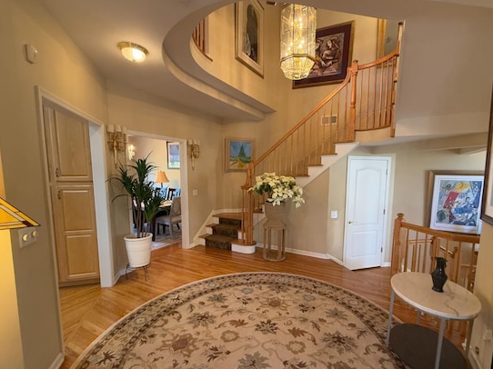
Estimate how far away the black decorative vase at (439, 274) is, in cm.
187.9
